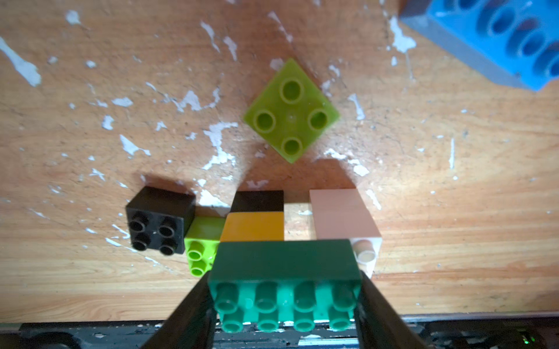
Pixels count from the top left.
Work out how much the end effector should move sideways and vertically to point at the dark green brick at x=284, y=260.
1 millimeter to the right, 18 millimeters up
